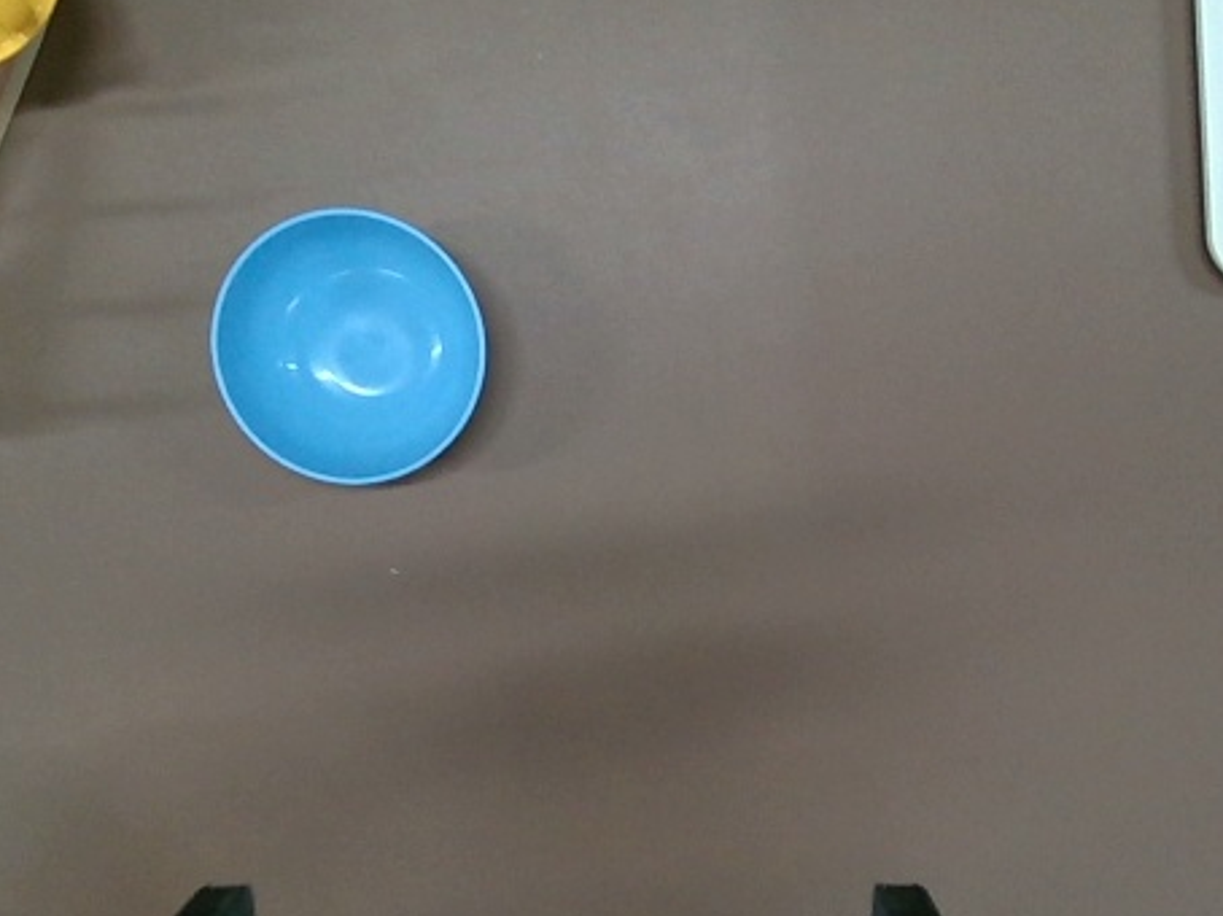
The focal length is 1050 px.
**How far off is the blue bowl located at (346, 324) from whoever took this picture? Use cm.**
55 centimetres

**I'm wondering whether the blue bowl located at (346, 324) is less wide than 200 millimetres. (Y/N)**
Y

